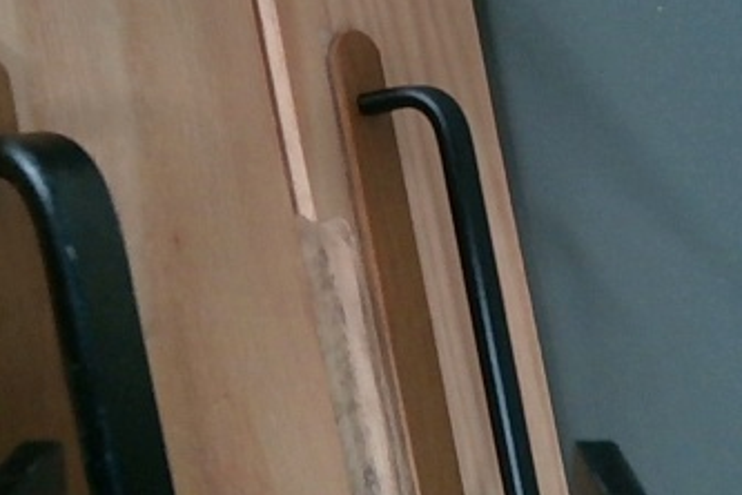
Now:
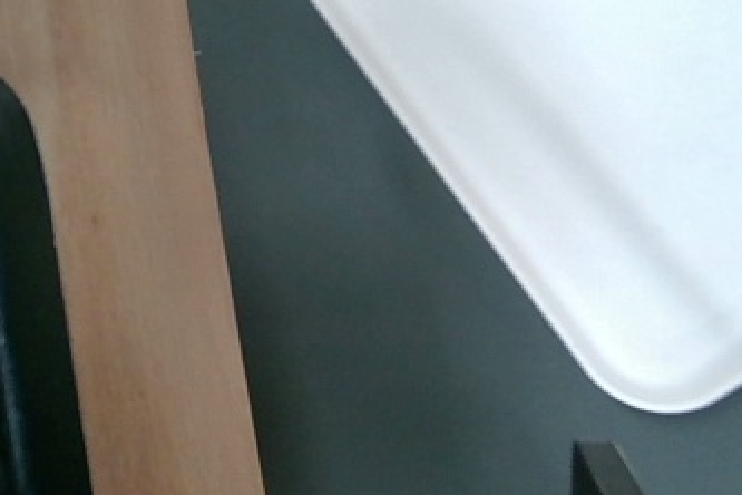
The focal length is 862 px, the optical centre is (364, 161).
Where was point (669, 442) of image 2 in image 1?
out of view
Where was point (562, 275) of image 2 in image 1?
out of view
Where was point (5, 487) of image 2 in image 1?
on the gripper
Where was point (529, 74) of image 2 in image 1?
out of view
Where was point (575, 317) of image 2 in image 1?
out of view
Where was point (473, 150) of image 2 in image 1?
out of view
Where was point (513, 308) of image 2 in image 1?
out of view
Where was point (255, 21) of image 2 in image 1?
out of view
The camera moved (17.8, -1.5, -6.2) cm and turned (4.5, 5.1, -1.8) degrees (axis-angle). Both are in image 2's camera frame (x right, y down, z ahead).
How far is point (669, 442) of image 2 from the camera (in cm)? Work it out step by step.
Same point in image 1: out of view, so can't triangulate
Depth ≈ 33.5 cm
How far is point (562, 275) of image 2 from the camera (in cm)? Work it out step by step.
Same point in image 1: out of view, so can't triangulate
Depth ≈ 34.9 cm
